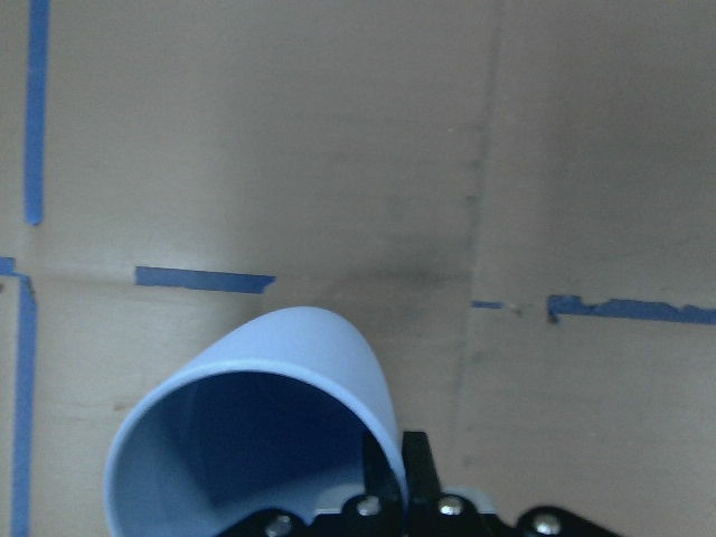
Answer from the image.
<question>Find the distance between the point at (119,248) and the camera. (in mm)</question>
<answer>272</answer>
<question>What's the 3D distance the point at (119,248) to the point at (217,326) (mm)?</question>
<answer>65</answer>
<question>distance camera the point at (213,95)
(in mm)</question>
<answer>265</answer>
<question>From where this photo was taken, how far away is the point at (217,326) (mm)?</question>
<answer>277</answer>
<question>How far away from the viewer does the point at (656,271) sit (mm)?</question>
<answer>278</answer>
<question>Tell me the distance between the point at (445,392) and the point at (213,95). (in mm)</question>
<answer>199</answer>
